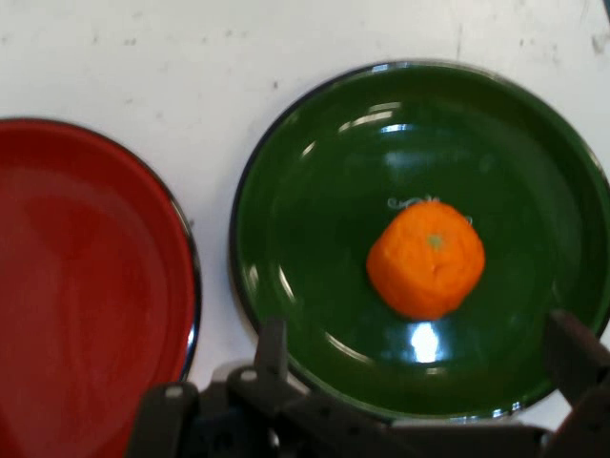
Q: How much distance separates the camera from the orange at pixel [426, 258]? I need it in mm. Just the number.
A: 312
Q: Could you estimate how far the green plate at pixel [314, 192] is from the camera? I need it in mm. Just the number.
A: 376
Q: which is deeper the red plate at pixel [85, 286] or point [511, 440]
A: red plate at pixel [85, 286]
